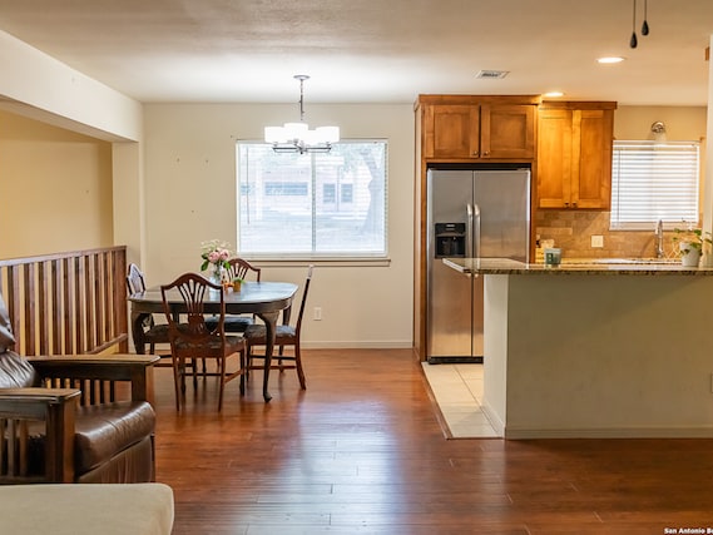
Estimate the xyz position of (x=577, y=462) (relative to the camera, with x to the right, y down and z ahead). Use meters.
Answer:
(1.15, 1.02, 3.53)

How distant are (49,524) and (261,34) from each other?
294 cm

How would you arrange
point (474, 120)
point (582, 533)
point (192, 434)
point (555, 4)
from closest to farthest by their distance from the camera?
point (582, 533) → point (555, 4) → point (192, 434) → point (474, 120)

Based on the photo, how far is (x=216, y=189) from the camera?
6565 millimetres

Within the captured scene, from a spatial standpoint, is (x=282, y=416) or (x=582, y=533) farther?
(x=282, y=416)

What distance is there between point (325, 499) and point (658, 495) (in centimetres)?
153

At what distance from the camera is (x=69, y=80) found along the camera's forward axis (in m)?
4.86

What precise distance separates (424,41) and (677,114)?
11.9ft

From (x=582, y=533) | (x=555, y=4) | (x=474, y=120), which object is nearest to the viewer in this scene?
(x=582, y=533)

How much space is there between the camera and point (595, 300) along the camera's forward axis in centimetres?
390

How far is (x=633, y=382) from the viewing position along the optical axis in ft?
12.9

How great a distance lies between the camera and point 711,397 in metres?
3.94

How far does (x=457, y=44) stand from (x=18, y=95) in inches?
105

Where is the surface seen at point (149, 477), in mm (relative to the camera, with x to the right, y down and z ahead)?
(-926, 943, 3060)

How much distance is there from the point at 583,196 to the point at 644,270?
2608 millimetres

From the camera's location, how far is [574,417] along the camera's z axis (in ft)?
12.9

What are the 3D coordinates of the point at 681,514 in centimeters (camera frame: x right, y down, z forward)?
(139, 106, 288)

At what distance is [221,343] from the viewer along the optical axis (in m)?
4.56

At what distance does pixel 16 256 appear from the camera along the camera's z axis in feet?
21.2

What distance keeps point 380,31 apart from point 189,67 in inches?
65.0

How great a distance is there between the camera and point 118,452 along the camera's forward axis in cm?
280

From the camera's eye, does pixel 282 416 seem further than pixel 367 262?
No
